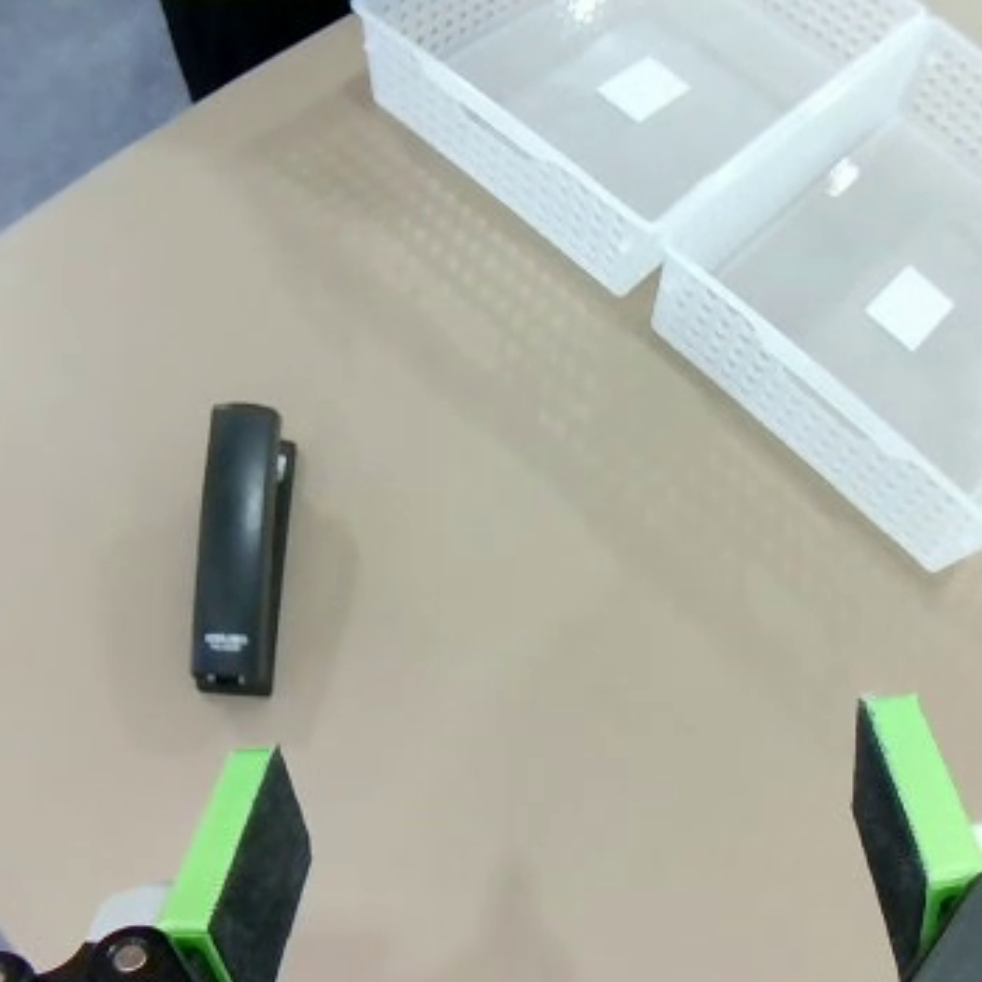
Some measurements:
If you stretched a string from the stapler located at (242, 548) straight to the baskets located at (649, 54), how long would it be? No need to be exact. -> approx. 41 centimeters
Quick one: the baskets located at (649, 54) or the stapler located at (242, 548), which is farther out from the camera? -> the baskets
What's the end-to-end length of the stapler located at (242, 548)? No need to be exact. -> approx. 12 centimeters
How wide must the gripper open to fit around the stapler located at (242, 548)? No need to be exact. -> approx. 4 centimeters
